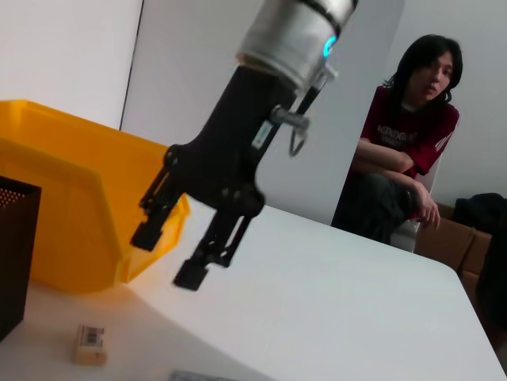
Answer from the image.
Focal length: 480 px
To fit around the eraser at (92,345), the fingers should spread 2.1 centimeters.
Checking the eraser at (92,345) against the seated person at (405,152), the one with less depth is the eraser.
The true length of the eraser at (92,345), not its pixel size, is 3.0 centimeters.
